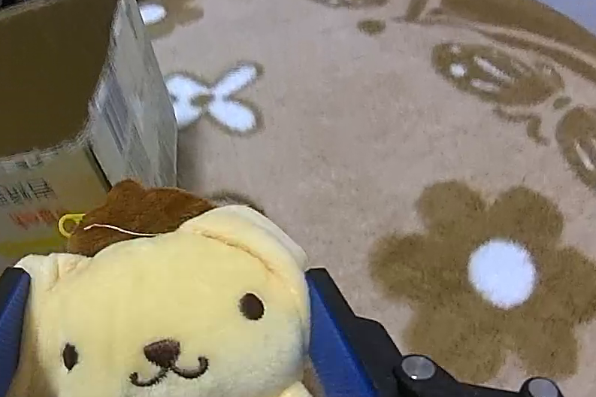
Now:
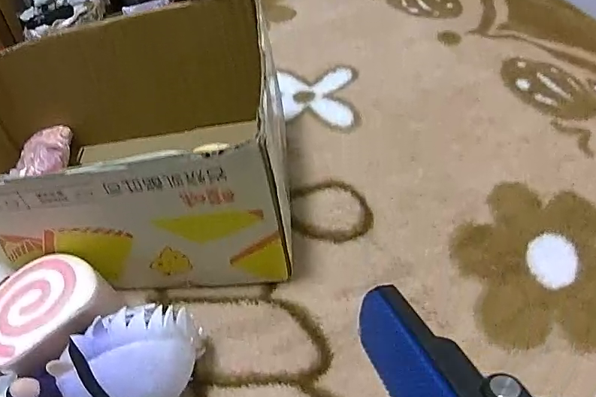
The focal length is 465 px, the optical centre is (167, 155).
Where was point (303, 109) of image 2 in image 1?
[199, 114]
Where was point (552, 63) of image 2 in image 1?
[491, 46]
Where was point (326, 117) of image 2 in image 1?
[225, 121]
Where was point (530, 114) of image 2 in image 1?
[467, 102]
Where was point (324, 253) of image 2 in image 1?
hidden
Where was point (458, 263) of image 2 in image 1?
[381, 284]
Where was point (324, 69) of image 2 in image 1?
[225, 68]
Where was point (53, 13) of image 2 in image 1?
out of view
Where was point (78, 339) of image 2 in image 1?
out of view
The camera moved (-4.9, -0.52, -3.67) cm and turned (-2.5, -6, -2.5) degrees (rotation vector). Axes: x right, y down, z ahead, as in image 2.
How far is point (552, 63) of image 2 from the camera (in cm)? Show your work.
Match in image 1: (491, 46)
Lens distortion: too large to triangulate
Depth ≈ 30.7 cm
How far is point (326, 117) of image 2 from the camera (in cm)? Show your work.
Match in image 1: (225, 121)
Lens distortion: too large to triangulate
Depth ≈ 33.7 cm
